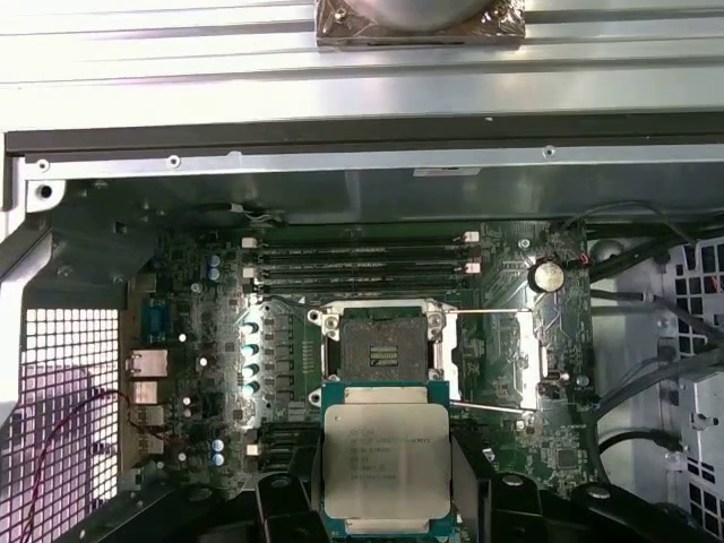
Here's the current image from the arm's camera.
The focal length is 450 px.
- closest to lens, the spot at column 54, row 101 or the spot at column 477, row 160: The spot at column 477, row 160.
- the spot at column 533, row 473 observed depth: 30.0 cm.
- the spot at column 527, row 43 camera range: 33.8 cm.
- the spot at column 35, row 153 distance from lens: 16.7 cm.
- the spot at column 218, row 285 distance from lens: 31.2 cm.
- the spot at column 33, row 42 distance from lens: 34.4 cm.
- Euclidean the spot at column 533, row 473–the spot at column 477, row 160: 23.3 cm.
